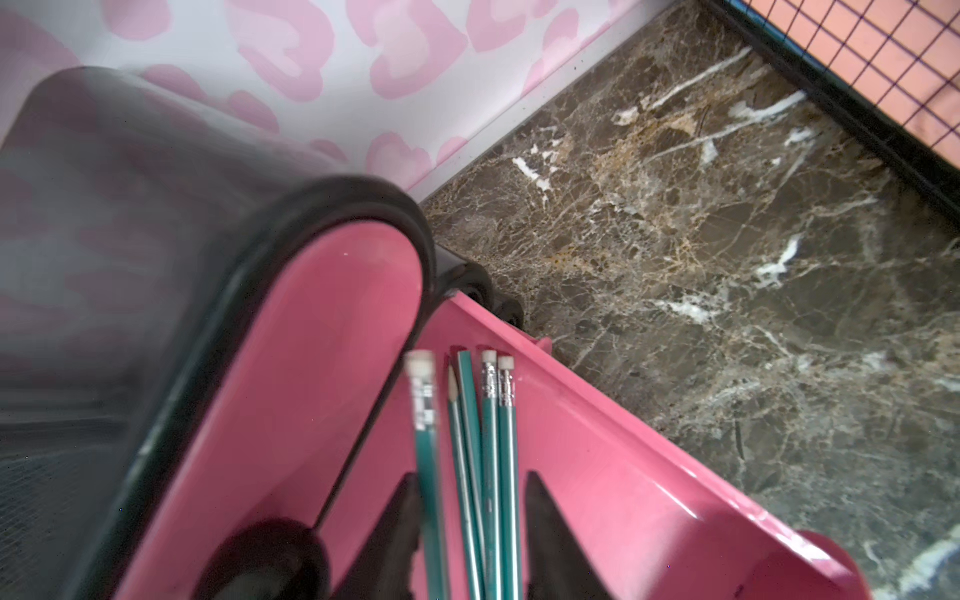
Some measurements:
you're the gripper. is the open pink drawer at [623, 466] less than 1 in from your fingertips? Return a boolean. False
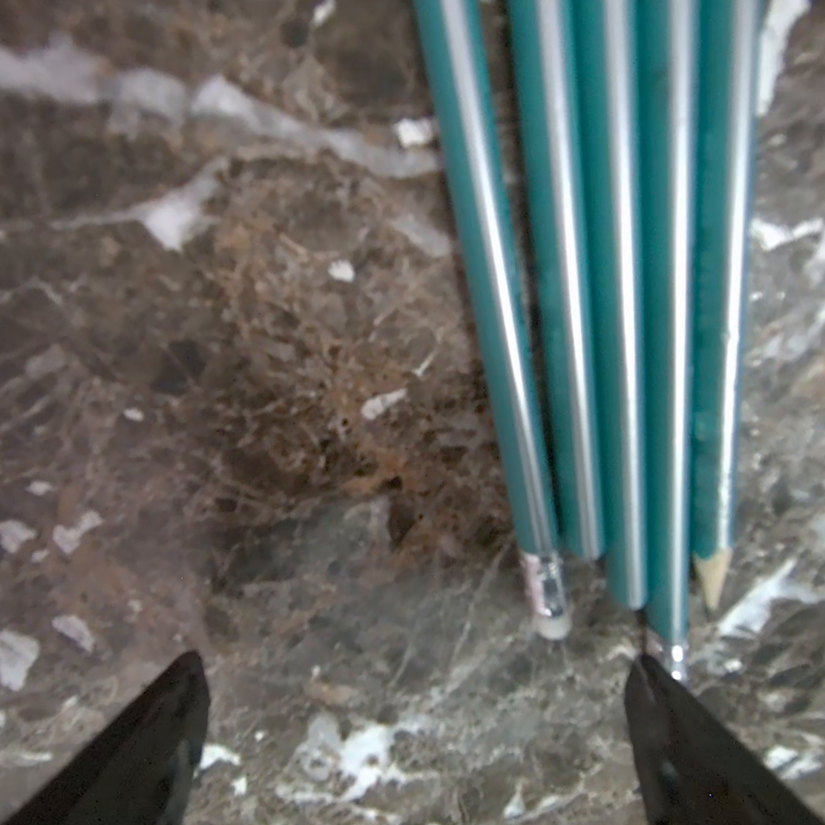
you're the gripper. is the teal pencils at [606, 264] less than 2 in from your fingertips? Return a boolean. False
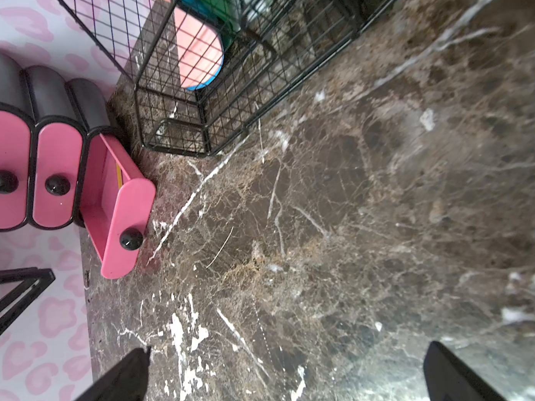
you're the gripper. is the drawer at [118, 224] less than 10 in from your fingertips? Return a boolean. False
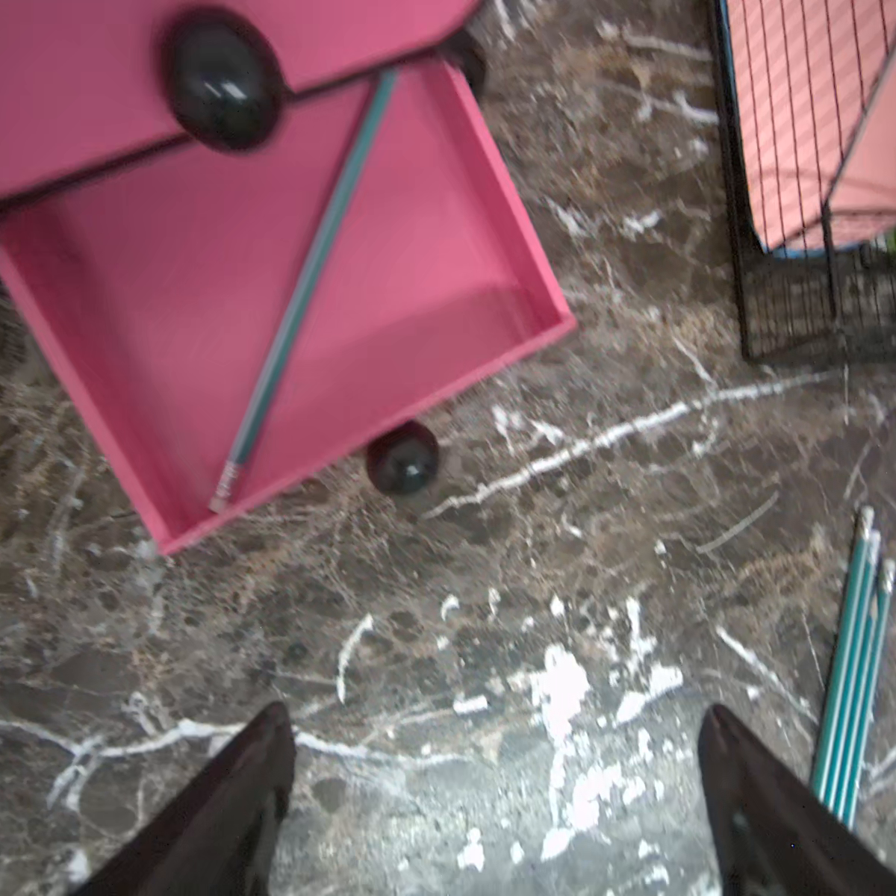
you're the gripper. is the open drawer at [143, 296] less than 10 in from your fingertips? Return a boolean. True
